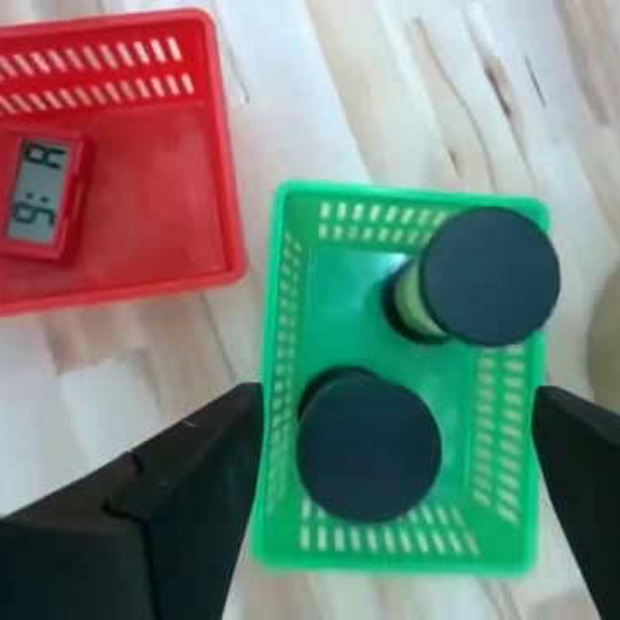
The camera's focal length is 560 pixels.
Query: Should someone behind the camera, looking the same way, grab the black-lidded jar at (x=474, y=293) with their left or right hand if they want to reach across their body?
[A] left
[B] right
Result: A
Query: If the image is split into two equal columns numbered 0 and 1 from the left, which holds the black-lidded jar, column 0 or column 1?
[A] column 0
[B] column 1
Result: B
